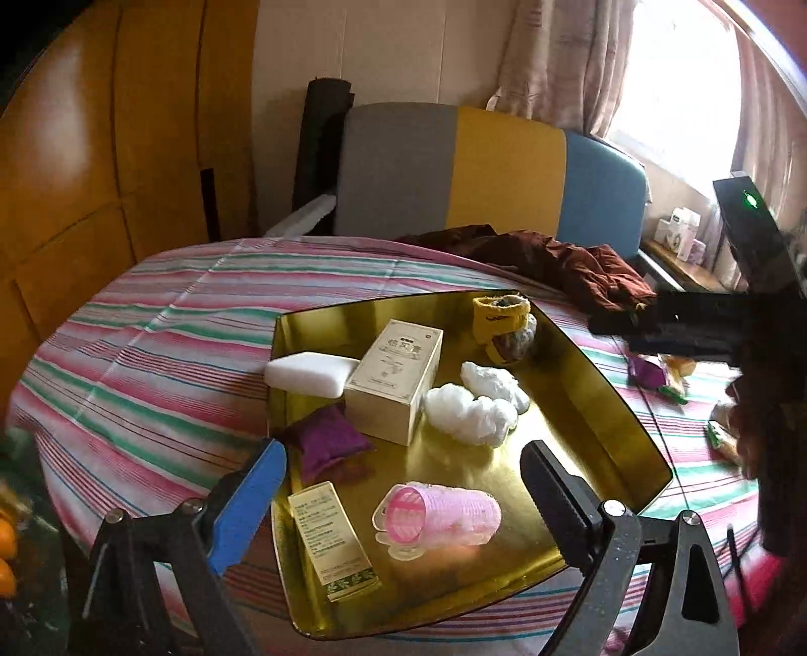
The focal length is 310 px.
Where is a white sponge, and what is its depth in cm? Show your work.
Pixel: (308, 371)
Edges: (264, 367), (347, 379)
Span in the image = sqrt((347 - 264)^2 + (379 - 367)^2) = 84 px
Real span: about 6.0 cm
Distance = focal length * real span / span in the image = 310 * 6.0 / 84 = 22.1 cm
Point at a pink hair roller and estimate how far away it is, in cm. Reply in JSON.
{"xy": [444, 515], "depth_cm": 13.4}
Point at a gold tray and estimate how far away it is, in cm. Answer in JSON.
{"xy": [580, 404], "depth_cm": 26.9}
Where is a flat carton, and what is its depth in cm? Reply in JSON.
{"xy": [333, 540], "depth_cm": 14.8}
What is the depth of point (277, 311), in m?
0.373
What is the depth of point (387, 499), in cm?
14.7
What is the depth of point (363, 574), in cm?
13.4
